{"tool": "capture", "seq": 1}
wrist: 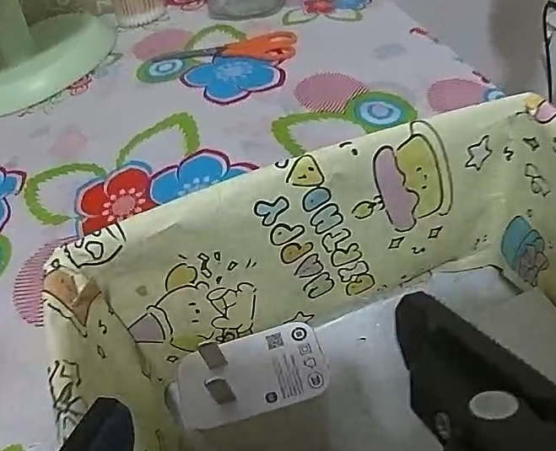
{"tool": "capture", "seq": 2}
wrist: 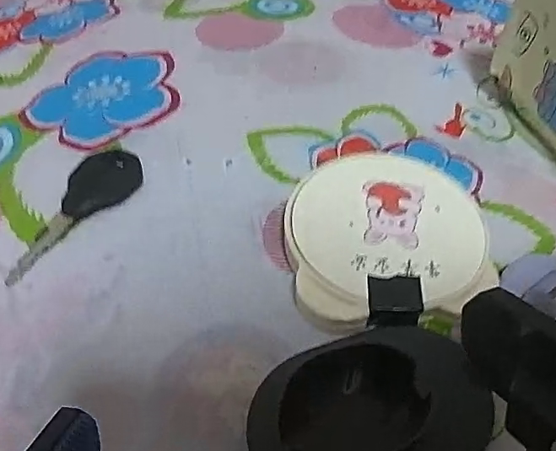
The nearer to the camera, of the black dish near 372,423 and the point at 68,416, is the point at 68,416.
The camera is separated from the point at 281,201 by 0.199 m.
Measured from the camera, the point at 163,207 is 0.197 m away.
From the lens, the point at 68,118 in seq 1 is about 0.393 m away.
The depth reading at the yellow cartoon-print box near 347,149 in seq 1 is 0.171 m.
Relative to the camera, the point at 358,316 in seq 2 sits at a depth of 0.157 m.
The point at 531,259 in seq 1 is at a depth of 0.206 m.
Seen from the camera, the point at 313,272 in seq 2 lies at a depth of 0.165 m.
